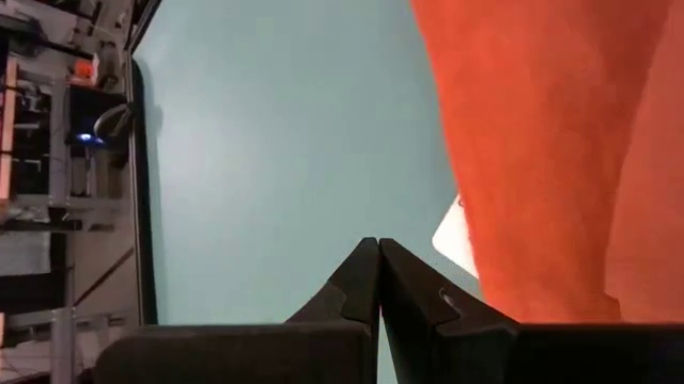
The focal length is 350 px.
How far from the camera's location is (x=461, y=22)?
16.2 cm

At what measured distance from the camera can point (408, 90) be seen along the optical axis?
0.188 m

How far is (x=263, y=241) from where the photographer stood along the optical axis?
27.8cm

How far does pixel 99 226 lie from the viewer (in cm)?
287.7

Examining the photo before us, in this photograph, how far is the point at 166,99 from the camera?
0.457m

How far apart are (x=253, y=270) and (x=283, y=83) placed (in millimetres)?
153

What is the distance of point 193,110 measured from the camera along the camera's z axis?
39.2 centimetres

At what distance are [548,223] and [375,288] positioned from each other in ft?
0.315

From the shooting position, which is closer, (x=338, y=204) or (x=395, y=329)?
(x=395, y=329)

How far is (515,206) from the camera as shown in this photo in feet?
0.470

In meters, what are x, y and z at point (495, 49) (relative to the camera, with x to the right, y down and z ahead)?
(0.066, -0.064, 0.151)

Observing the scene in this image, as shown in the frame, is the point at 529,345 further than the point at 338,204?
No

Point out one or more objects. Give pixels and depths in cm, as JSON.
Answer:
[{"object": "small white tag", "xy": [457, 237], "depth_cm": 16.3}]

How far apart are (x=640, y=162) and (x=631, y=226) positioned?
0.022 m

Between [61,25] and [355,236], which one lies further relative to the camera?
[61,25]

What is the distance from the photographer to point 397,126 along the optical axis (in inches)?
7.59

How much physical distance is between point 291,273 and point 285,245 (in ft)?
0.068

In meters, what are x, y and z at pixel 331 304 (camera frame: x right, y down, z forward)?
(-0.002, 0.021, 0.065)
